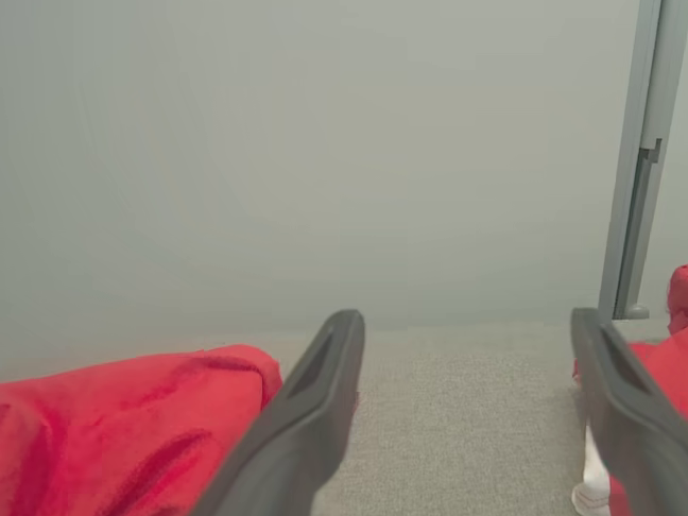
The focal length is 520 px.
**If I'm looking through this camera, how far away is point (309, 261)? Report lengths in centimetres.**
74.3 cm

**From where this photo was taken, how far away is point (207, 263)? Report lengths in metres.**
0.749 m

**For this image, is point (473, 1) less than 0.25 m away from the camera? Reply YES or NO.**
NO

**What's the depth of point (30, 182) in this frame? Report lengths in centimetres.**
71.7 cm

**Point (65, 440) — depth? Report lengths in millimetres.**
306 mm

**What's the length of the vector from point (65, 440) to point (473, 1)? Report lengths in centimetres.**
58.3 cm

